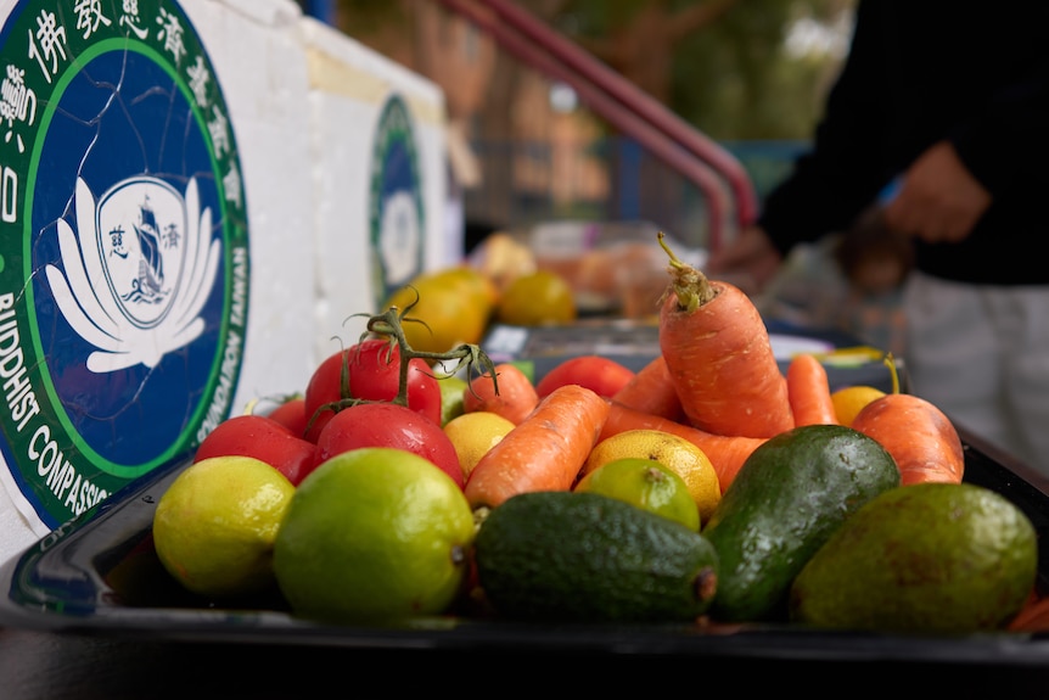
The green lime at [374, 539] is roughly 6 cm across.
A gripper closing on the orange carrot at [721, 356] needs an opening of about 5 cm.
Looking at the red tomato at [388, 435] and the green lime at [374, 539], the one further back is the red tomato.
